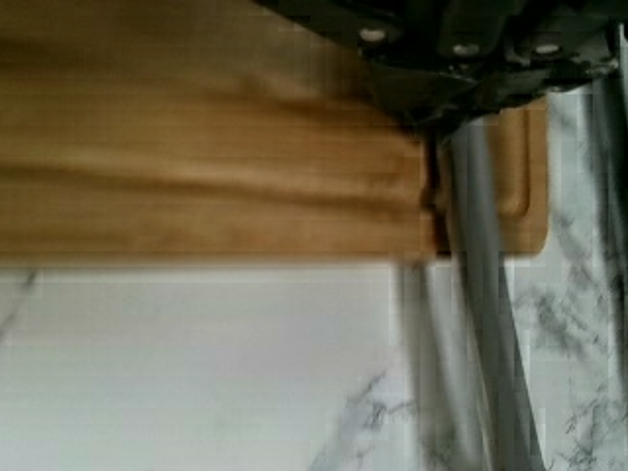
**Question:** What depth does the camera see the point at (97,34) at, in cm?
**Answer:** Roughly 12.8 cm.

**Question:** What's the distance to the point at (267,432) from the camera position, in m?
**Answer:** Its depth is about 0.164 m.

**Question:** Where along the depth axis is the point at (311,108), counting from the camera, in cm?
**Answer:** Somewhere near 16.6 cm.

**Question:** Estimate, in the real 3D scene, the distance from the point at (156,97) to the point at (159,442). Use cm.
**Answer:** ~7.9 cm

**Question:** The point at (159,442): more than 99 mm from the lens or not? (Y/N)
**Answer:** Y.

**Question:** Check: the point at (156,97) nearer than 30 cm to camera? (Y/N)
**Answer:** Y.

